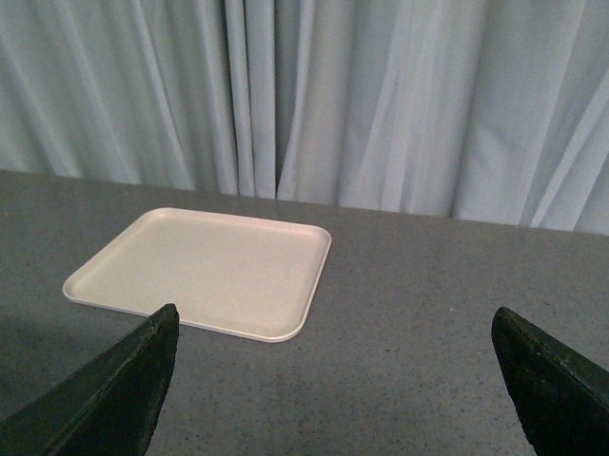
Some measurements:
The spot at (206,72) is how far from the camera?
57.6 cm or so.

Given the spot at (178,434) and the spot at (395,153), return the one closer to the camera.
The spot at (178,434) is closest.

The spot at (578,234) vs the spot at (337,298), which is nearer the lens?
The spot at (337,298) is nearer.

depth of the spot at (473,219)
That's 60.9 cm.

